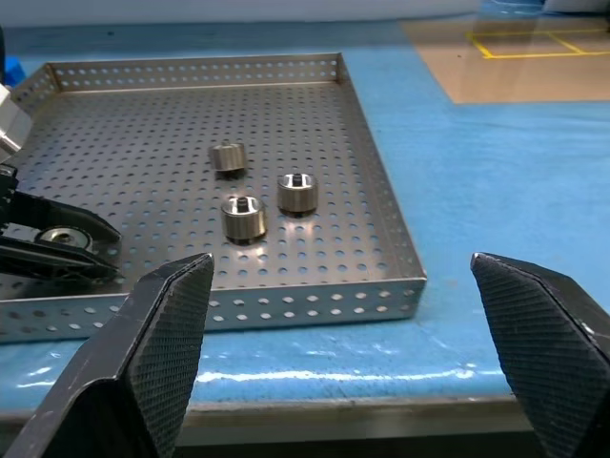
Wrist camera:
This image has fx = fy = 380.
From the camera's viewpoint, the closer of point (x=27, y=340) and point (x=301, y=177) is point (x=27, y=340).
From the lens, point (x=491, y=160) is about thirty-eight centimetres away.
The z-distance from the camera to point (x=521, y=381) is eight centimetres.
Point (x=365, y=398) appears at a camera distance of twenty-one centimetres.
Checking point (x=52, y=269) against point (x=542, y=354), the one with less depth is point (x=542, y=354).
